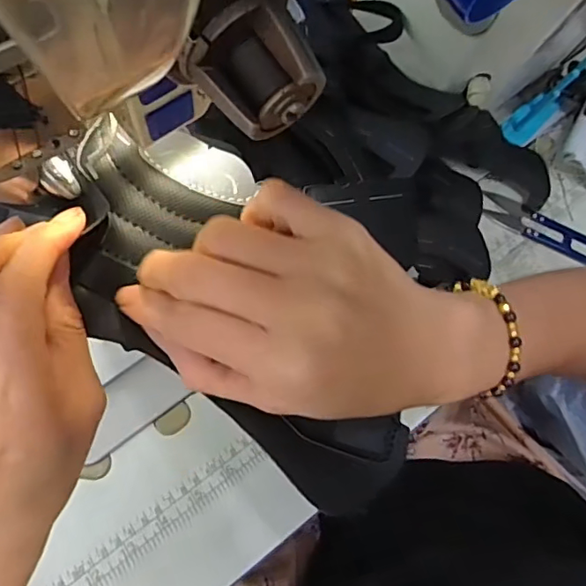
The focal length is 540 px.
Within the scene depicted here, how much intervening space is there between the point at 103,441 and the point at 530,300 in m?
0.285

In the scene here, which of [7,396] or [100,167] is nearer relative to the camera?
[7,396]

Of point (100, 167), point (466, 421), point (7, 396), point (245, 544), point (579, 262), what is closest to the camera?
point (7, 396)

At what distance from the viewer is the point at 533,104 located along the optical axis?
44.4 centimetres

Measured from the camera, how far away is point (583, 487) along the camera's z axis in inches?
24.72

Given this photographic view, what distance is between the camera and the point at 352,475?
23.0 cm

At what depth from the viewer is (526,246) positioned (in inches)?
16.97

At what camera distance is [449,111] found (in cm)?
34.9

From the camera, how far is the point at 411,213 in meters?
0.356

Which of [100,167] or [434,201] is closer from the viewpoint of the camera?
[100,167]

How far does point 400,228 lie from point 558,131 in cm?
22.0

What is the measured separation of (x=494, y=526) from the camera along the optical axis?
0.510 m

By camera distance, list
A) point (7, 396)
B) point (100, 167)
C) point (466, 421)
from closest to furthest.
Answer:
point (7, 396), point (100, 167), point (466, 421)

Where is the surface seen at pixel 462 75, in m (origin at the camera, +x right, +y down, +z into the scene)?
(0.119, -0.153, 0.365)

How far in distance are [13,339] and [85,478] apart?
23.3cm

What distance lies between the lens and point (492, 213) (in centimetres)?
44.0

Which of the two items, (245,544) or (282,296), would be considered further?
(245,544)

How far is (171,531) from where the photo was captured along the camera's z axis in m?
0.362

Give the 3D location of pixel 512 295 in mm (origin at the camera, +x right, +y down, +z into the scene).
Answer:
(120, 1, 295)

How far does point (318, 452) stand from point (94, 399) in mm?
92

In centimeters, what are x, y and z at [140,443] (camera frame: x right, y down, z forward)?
(-10.3, 10.1, 37.3)

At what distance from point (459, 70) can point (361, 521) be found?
1.347 feet

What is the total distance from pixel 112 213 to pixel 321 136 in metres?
0.161
